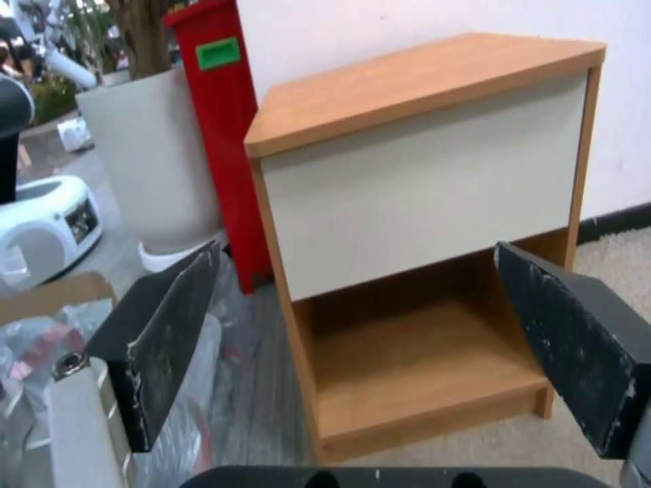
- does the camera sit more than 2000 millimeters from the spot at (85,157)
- yes
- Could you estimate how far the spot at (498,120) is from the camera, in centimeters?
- The depth is 35.5 centimeters.
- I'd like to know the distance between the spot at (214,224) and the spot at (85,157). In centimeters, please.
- ~353.5 centimeters
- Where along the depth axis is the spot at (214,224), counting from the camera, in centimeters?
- I'd estimate 105.4 centimeters.
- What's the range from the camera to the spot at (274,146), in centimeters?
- Roughly 33.9 centimeters.
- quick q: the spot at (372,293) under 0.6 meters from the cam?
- no
